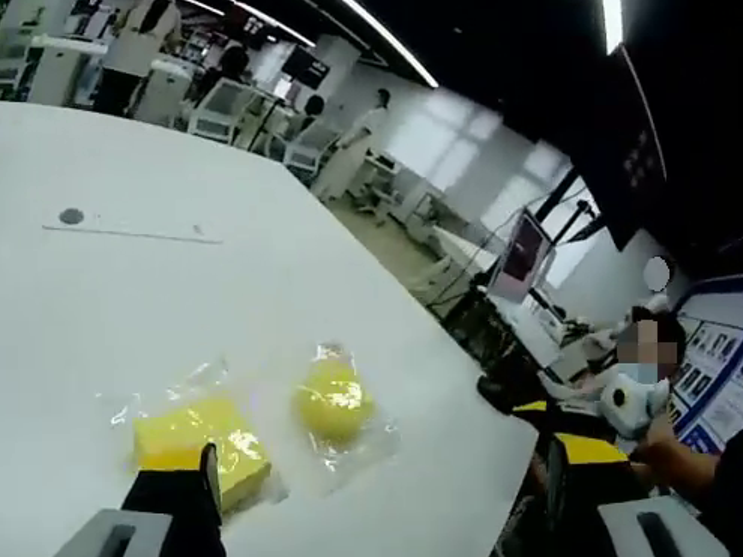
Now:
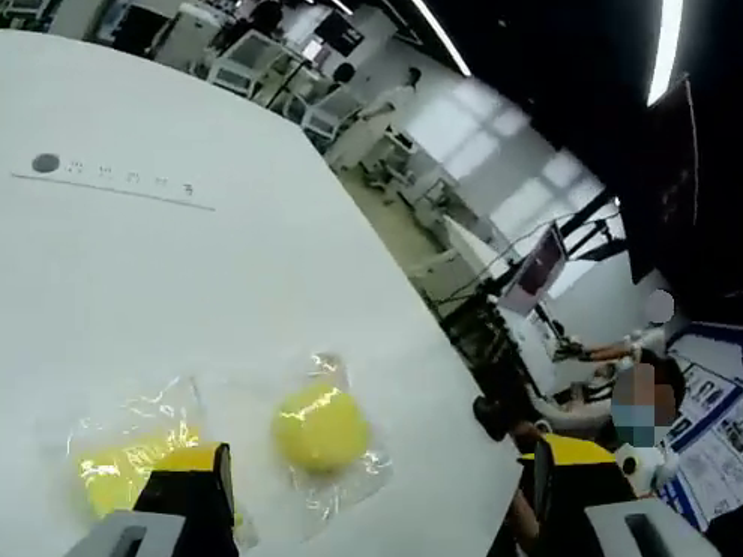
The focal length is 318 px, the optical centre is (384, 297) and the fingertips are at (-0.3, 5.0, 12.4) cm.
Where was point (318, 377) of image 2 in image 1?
[325, 361]
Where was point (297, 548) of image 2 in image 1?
[322, 501]
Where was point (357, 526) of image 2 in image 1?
[376, 484]
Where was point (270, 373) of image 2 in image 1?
[284, 362]
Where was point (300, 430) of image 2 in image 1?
[315, 403]
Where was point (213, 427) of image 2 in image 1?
[240, 403]
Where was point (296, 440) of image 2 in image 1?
[312, 412]
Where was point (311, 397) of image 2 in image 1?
[321, 376]
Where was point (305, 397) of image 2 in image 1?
[316, 376]
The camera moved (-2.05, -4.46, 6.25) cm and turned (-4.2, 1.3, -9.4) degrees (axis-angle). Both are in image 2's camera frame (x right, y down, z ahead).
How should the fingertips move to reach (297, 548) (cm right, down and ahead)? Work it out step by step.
Same point in image 1: (322, 501)
Lens distortion: too large to triangulate
Estimated depth: about 18.2 cm
Right of the camera: about -6.7 cm
Down from the camera: about 19.4 cm
Offset = (right, down, depth) - fingertips = (-6.7, 19.4, 18.2) - (-0.3, 5.0, 12.4) = (-6.4, 14.4, 5.8) cm
Would closing now pinch that exact spot? no
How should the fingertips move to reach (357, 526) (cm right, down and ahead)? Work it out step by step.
Same point in image 1: (376, 484)
Lens distortion: too large to triangulate
Estimated depth: about 23.4 cm
Right of the camera: about -2.4 cm
Down from the camera: about 20.8 cm
Offset = (right, down, depth) - fingertips = (-2.4, 20.8, 23.4) - (-0.3, 5.0, 12.4) = (-2.1, 15.8, 11.0) cm
Would closing now pinch that exact spot? no
